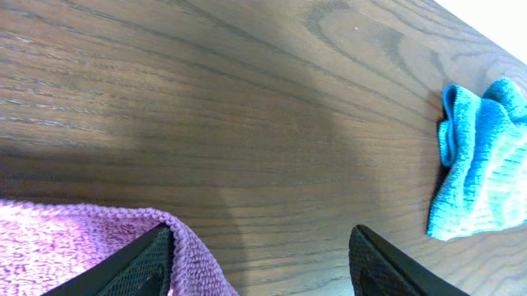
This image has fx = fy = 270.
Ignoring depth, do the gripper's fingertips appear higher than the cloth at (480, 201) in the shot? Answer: No.
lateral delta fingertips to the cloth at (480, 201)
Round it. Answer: To line the gripper up with the cloth at (480, 201), it needs to move 20 centimeters right.
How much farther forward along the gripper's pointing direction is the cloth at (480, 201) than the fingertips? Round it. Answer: The forward offset of the cloth at (480, 201) from the gripper's fingertips along the approach axis is 13 centimeters.
